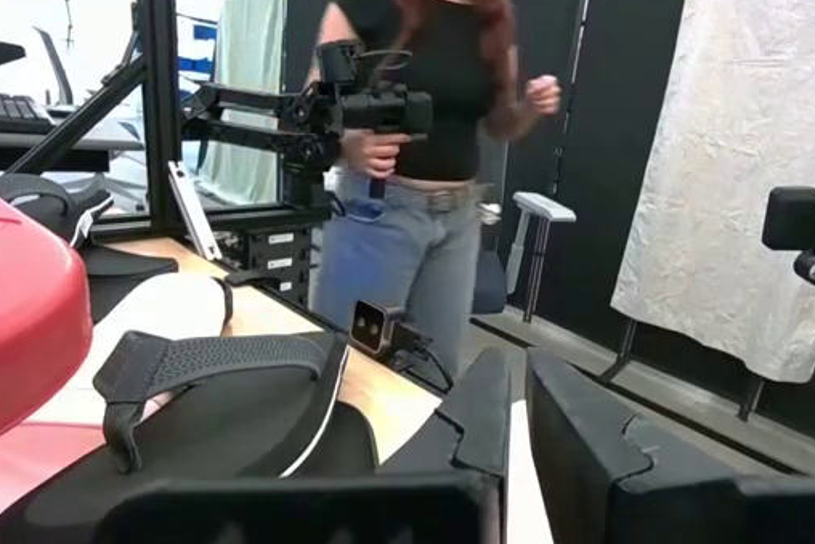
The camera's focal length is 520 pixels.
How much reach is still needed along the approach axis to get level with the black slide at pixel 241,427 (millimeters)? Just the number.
132
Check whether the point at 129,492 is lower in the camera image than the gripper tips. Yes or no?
Yes.
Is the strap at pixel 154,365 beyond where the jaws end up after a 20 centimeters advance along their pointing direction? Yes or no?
No.
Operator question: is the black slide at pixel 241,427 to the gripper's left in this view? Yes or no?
Yes.
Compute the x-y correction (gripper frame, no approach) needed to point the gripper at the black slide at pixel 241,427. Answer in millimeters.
left 131; down 115
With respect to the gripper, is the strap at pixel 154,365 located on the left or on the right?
left
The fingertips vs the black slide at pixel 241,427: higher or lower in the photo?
Higher.
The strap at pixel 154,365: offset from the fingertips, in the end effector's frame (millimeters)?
left 162; down 71; forward 121
